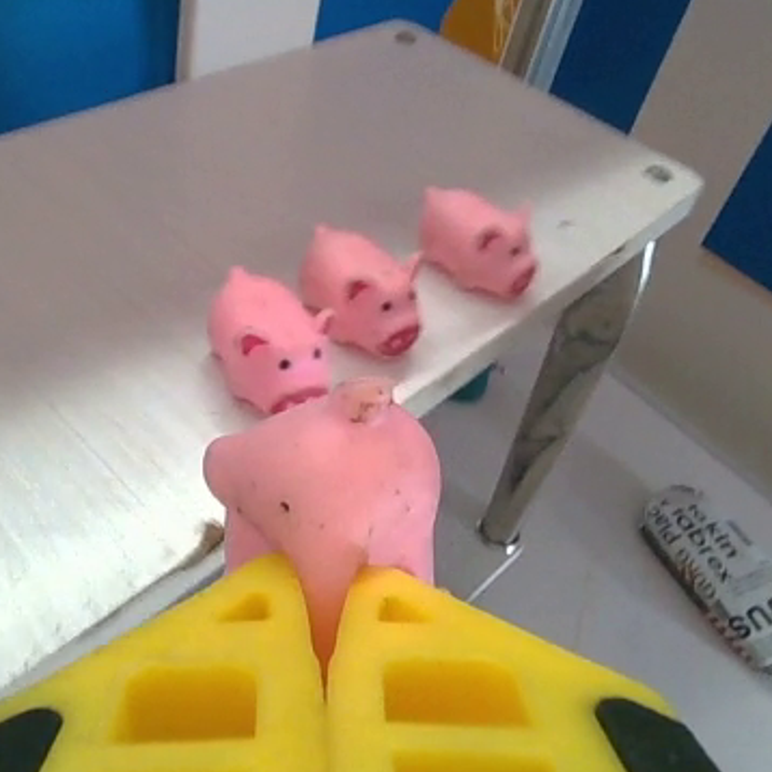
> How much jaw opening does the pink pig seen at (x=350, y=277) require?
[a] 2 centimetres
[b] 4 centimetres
b
